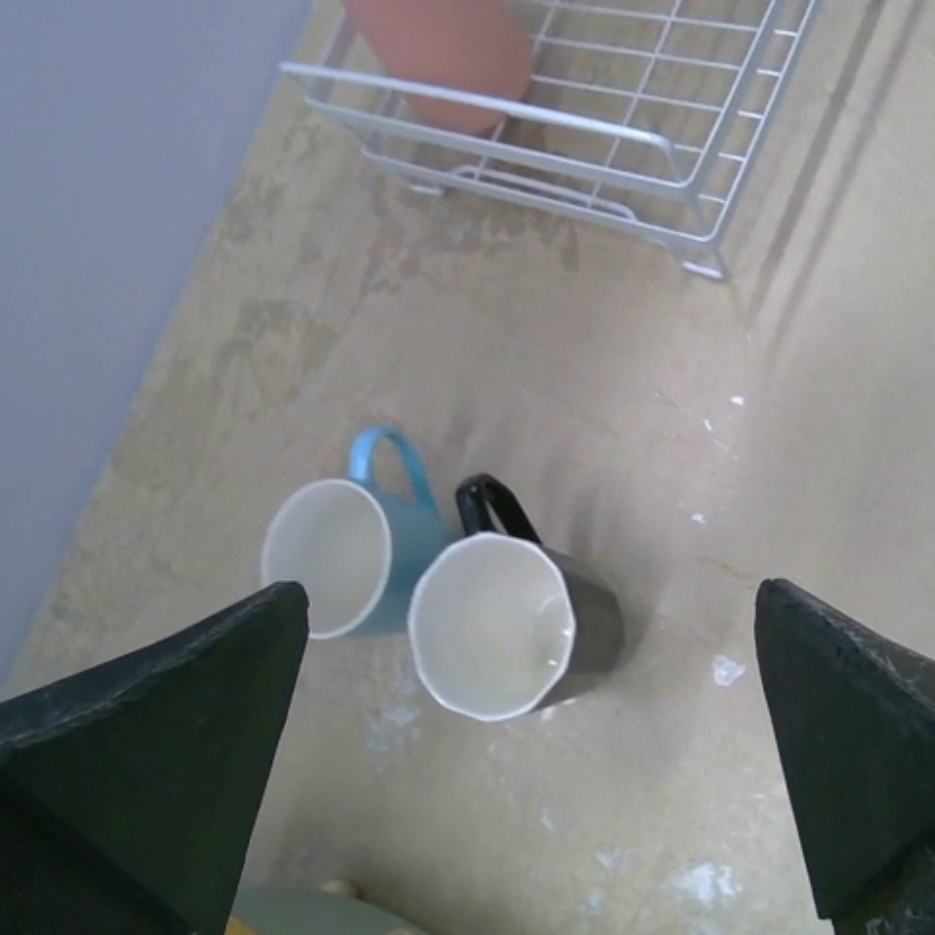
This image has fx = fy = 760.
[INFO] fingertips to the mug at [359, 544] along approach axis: 18.5 centimeters
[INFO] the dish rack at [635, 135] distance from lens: 33.3 centimeters
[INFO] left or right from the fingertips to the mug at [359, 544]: left
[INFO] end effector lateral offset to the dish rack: right by 3.9 centimeters
